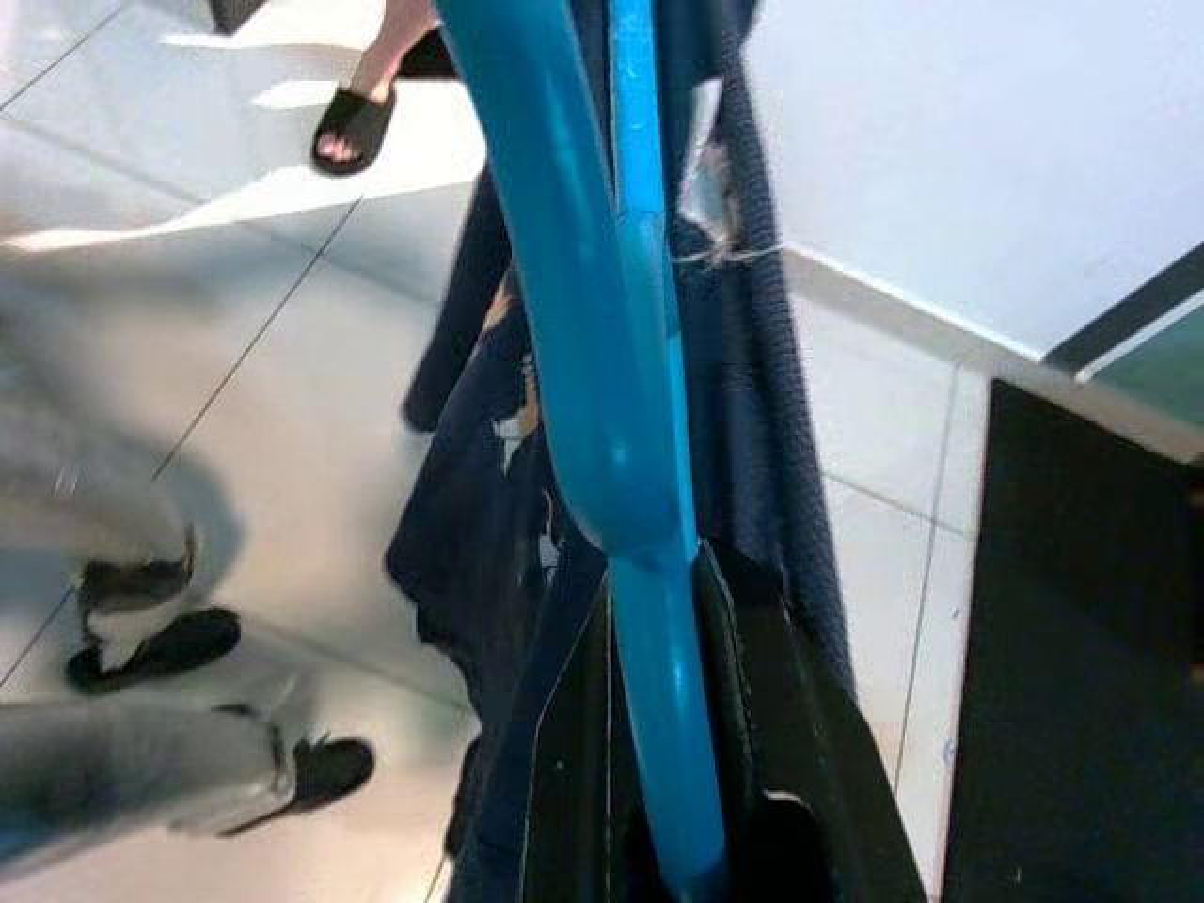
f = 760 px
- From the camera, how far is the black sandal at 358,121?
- Estimated at 1.183 m.
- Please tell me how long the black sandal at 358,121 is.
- 0.131 m, roughly.
